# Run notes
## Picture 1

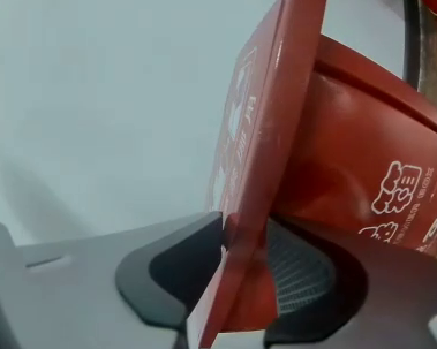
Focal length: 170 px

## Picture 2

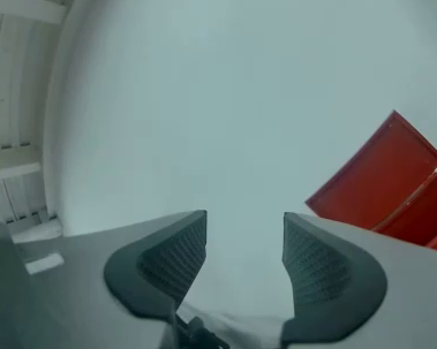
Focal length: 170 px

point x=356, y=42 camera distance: 0.220m
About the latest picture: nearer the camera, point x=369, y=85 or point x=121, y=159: point x=369, y=85
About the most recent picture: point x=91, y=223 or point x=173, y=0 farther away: point x=91, y=223
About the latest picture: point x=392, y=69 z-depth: 0.202m
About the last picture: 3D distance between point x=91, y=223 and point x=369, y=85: 1.322m
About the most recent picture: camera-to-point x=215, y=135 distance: 0.447m
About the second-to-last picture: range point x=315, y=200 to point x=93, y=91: 0.339m
